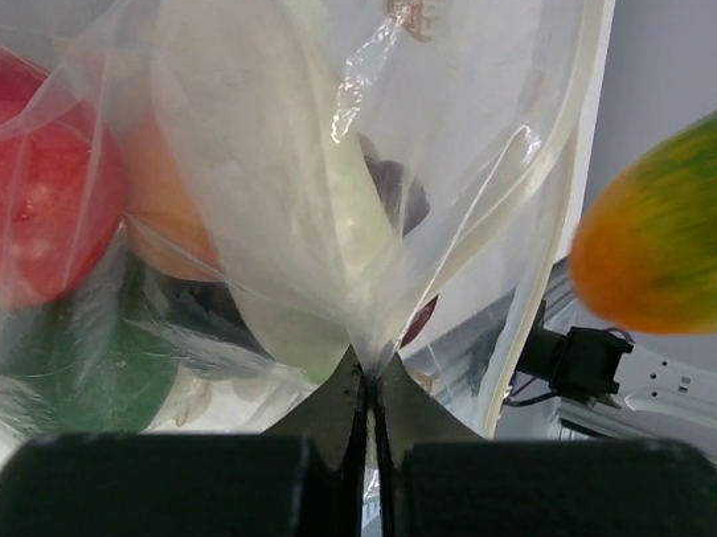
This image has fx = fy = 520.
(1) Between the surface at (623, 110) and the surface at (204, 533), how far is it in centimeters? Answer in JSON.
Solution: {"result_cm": 88}
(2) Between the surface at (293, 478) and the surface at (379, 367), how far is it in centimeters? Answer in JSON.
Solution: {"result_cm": 8}
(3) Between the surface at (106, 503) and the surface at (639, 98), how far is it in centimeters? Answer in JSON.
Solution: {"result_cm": 88}
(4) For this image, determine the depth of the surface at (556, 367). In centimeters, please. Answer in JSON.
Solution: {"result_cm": 61}
